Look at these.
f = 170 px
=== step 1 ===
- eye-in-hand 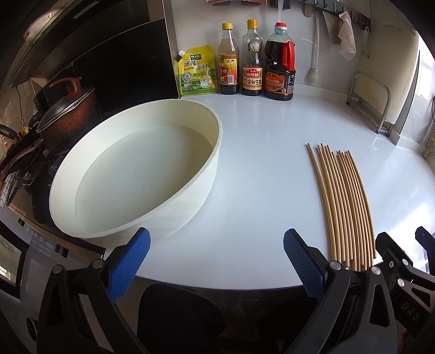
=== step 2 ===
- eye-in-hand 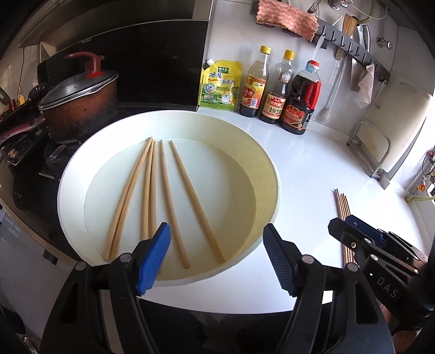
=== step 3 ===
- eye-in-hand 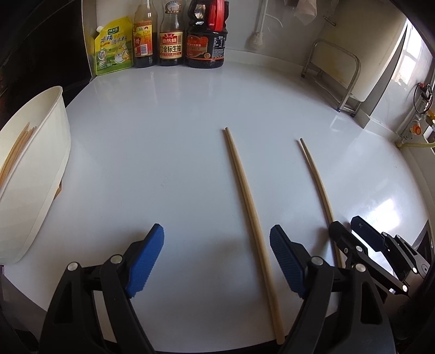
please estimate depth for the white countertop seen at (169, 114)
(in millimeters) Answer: 217
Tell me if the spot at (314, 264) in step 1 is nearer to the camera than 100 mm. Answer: yes
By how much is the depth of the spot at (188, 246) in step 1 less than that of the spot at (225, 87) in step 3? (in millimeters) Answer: 95
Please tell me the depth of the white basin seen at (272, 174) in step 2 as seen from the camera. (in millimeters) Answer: 213
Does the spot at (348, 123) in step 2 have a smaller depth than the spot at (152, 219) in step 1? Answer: no
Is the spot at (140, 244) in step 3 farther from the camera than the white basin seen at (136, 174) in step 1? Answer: no
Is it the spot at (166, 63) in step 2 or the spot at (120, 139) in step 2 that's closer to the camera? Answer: spot at (120, 139) in step 2
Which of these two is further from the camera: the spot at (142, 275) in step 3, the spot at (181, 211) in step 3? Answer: spot at (181, 211) in step 3
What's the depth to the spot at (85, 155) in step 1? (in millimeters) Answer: 259
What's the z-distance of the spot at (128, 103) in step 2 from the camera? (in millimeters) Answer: 481
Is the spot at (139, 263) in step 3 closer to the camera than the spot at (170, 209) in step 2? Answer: yes
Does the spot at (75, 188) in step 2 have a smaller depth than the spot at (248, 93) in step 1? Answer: yes
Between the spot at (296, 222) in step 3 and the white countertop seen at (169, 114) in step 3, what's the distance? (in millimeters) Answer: 212
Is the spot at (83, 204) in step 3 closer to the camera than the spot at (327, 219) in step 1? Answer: yes
